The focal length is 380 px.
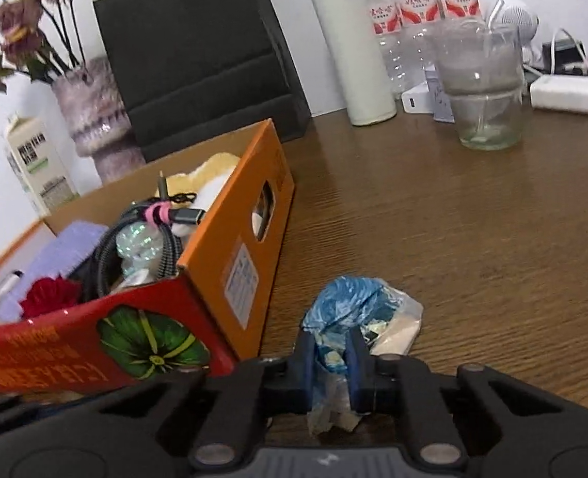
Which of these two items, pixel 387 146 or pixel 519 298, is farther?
pixel 387 146

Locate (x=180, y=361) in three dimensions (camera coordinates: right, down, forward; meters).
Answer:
(-0.054, 0.057, 0.169)

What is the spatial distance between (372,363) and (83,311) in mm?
132

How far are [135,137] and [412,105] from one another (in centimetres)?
41.2

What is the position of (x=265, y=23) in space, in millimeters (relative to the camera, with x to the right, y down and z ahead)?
(-43, -279, 442)

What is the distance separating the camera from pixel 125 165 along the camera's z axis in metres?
0.60

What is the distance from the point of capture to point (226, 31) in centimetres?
45.6

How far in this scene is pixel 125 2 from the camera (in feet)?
1.48

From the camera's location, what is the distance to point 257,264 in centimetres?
22.1

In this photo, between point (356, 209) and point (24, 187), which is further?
point (24, 187)

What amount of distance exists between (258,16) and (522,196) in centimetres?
38.8

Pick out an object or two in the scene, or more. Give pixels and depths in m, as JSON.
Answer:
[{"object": "blue-and-white packet", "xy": [354, 312], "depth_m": 0.136}, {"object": "table", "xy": [535, 249], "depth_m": 0.183}, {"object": "red box", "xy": [132, 343], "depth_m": 0.164}]

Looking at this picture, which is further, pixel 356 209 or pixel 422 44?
pixel 422 44

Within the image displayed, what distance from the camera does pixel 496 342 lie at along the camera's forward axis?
147 mm

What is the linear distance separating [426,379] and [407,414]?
1.8cm

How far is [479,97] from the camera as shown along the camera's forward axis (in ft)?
0.92

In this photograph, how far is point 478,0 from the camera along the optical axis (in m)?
0.46

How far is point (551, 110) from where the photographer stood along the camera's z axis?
336 mm
